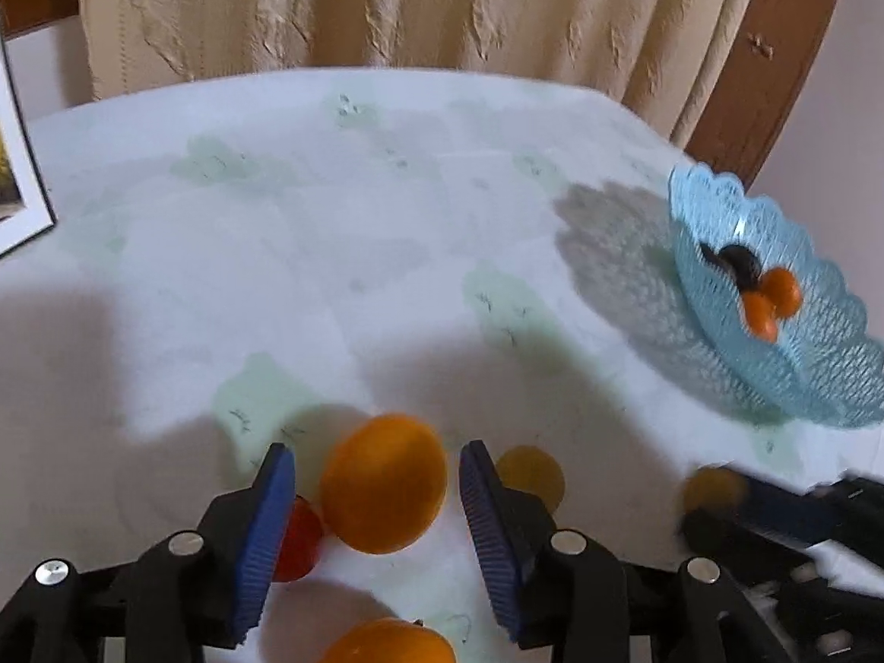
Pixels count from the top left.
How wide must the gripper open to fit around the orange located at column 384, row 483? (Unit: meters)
About 0.036 meters
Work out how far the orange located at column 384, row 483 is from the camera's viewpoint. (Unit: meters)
About 0.124 meters
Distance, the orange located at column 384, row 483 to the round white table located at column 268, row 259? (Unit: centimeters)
About 13.1 centimeters
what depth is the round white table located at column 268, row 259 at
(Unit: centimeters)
About 21.6 centimeters
